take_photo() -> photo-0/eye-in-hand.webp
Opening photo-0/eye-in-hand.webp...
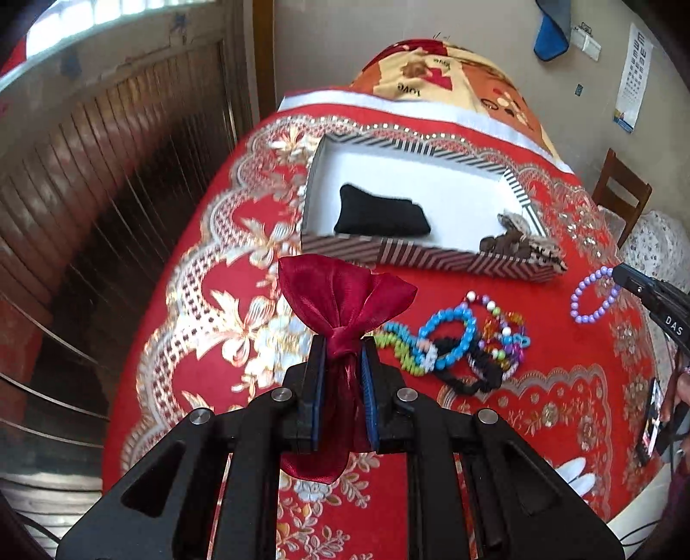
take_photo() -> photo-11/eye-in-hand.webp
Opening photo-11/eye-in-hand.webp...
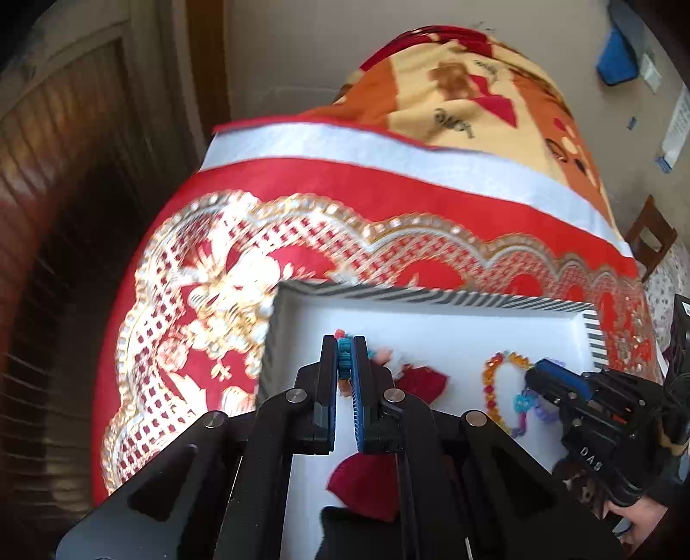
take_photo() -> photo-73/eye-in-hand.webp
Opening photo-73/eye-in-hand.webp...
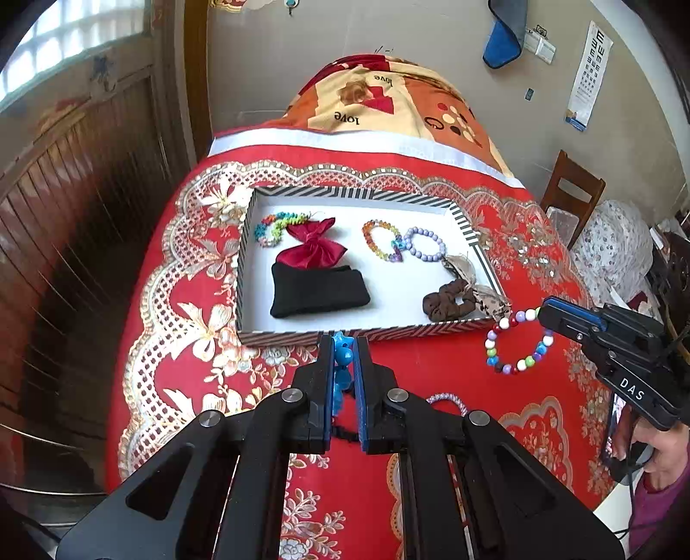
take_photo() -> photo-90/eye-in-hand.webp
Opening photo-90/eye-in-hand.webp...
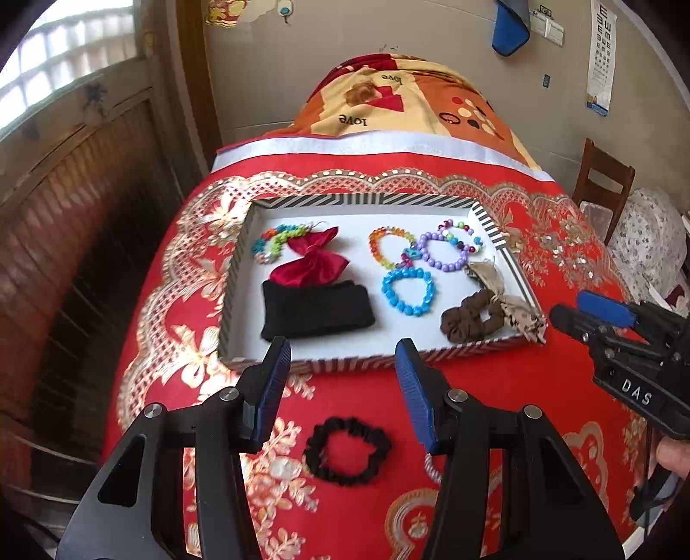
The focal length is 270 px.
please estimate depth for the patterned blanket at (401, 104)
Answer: approximately 43.2 cm
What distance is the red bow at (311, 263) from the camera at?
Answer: approximately 28.2 cm
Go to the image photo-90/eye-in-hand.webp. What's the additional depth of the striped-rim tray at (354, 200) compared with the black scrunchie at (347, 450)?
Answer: approximately 16.1 cm
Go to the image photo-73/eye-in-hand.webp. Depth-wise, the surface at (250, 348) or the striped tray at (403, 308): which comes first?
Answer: the surface at (250, 348)
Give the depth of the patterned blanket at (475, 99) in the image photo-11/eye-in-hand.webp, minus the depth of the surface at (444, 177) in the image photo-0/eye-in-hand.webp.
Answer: -14.4 cm
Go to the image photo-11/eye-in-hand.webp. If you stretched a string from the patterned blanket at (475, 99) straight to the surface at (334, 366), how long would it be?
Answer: approximately 32.9 cm
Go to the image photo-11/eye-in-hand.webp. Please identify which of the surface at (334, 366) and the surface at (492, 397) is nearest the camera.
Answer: the surface at (334, 366)
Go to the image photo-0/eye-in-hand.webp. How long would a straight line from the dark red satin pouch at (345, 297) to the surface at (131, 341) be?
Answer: approximately 39.8 cm
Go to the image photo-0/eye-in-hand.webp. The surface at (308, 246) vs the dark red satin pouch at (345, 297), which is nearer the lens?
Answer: the dark red satin pouch at (345, 297)
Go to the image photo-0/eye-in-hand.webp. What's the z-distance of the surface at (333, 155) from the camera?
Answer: approximately 38.1 cm
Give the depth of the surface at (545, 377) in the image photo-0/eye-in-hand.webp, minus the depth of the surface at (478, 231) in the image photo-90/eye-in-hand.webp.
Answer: -13.7 cm
